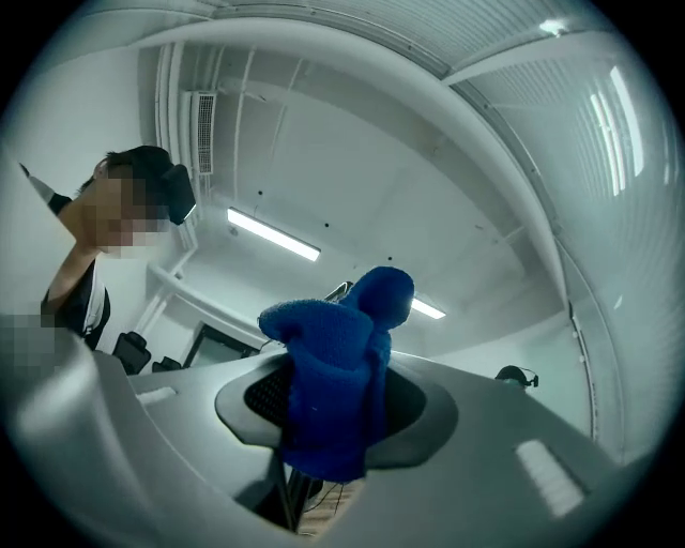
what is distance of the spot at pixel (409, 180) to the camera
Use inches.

60.9 in

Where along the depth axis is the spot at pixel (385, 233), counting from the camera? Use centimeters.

208.9 cm

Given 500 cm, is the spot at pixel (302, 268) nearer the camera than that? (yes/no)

Yes

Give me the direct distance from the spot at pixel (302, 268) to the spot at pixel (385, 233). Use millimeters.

1560 mm

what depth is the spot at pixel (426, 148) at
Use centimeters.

125.7 cm

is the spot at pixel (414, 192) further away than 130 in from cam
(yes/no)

No

